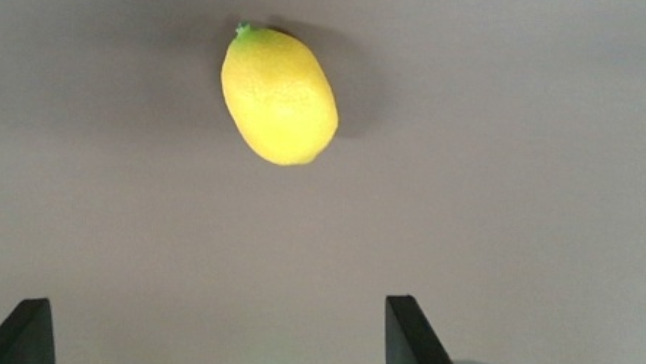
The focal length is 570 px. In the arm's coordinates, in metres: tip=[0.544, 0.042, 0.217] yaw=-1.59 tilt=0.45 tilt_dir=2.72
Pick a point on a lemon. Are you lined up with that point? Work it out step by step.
Lemon: at (275, 85)
Where the gripper would land: (301, 19)
Offset right in the picture ≈ -0.008 m
Offset up in the picture ≈ -0.017 m
Picture right, in the arm's axes = (cos(yaw), sin(yaw)) = (cos(-1.59), sin(-1.59)) = (-0.019, -1.000)
Picture up, in the arm's axes = (-sin(yaw), cos(yaw)) = (1.000, -0.019)
Move = offset right × picture right + offset up × picture up = -0.008 × (-0.019, -1.000) + (-0.017) × (1.000, -0.019) = (-0.017, 0.008) m
New position = tip + move = (0.544, 0.042) + (-0.017, 0.008) = (0.527, 0.050) m
Distance to move = √((-0.017)² + 0.008²) = 0.019 m
Lined up (within 0.02 m)? 0.019 < 0.02, so yes
